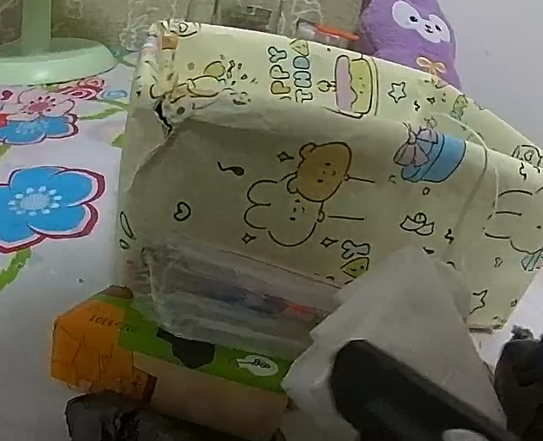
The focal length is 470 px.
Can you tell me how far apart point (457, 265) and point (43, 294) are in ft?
0.60

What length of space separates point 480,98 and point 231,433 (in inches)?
30.77

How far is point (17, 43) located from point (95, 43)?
100mm

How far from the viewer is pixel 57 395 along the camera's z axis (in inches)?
5.79

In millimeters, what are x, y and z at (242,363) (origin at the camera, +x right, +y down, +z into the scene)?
(-8, 41, 129)

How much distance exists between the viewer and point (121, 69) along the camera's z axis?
519 mm

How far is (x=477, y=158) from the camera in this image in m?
0.17

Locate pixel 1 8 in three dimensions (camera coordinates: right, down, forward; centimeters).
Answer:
(-34.8, -31.7, 52.5)

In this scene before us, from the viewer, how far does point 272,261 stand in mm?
175

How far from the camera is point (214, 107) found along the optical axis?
13.7 cm

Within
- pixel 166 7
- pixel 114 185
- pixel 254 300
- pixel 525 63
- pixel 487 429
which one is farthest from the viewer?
pixel 525 63

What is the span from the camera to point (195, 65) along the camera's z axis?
0.27 m

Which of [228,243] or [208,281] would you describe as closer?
[208,281]

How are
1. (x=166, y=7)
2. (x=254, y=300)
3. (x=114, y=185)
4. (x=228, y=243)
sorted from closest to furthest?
(x=254, y=300) < (x=228, y=243) < (x=114, y=185) < (x=166, y=7)

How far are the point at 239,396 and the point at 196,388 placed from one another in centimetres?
1.2

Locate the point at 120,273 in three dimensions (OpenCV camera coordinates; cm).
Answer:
(-5.8, 1.9, 17.4)

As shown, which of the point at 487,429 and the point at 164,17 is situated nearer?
the point at 487,429

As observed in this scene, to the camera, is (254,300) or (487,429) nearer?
(487,429)

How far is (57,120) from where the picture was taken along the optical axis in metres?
0.36

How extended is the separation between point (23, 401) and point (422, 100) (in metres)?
0.30

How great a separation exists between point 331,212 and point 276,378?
66 millimetres

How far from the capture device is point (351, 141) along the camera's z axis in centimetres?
15.2

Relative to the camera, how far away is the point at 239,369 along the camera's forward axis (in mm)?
127
